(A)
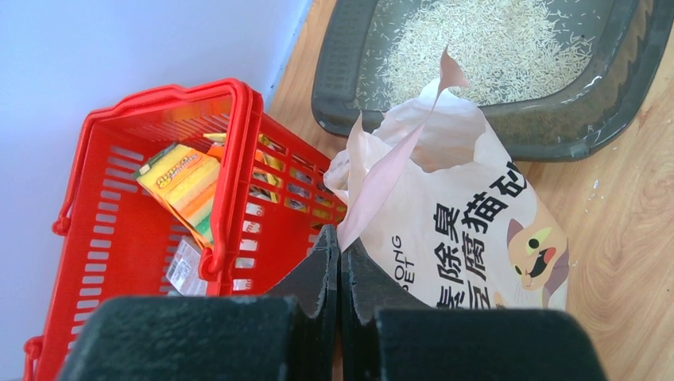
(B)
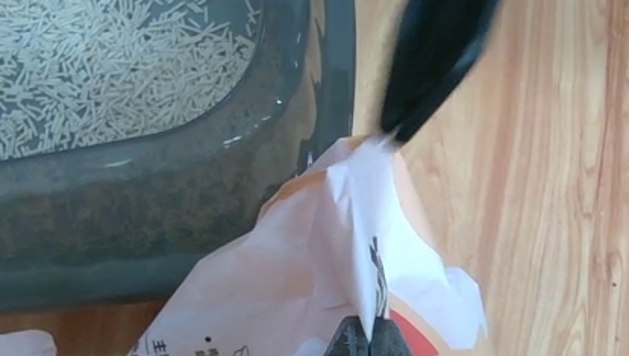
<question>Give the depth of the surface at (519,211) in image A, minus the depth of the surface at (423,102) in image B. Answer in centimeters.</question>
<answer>12.5 cm</answer>
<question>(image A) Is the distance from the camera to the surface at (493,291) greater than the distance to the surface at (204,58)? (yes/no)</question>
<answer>No</answer>
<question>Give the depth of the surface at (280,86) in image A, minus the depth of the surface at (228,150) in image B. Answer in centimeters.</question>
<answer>42.3 cm</answer>
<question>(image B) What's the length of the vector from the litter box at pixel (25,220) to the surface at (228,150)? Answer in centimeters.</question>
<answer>Approximately 6.0 cm</answer>
